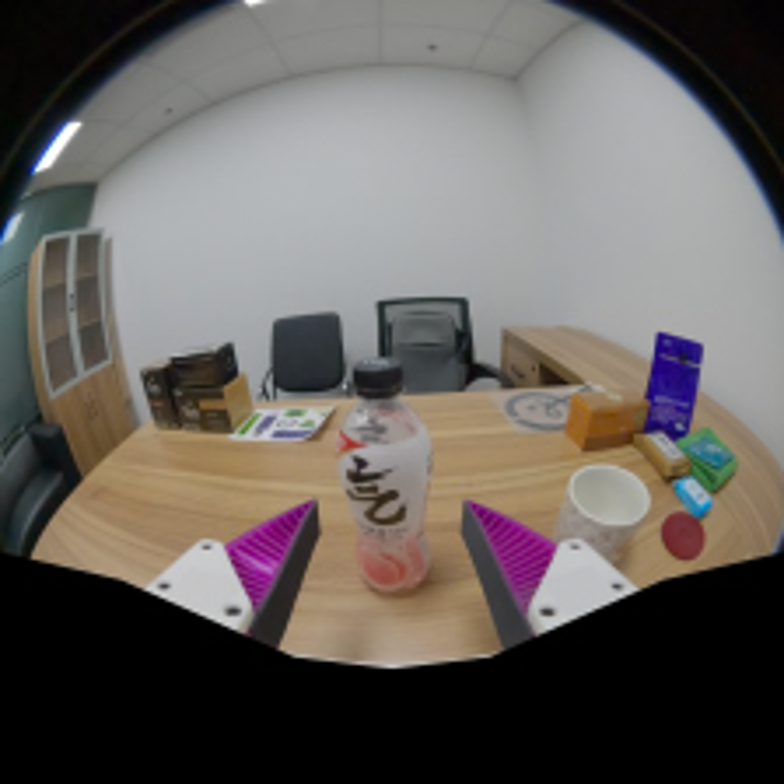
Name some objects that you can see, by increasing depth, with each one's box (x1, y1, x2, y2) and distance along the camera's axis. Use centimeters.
- plastic beverage bottle: [336, 357, 430, 595]; 17.8 cm
- white mug: [553, 466, 651, 564]; 25.4 cm
- orange-brown box: [564, 392, 651, 452]; 39.8 cm
- black and brown box: [140, 360, 178, 430]; 51.4 cm
- black and brown box: [175, 374, 252, 434]; 52.4 cm
- wooden cabinet: [500, 329, 584, 388]; 113.7 cm
- black office chair: [378, 298, 514, 392]; 121.5 cm
- black office chair: [259, 312, 350, 399]; 146.6 cm

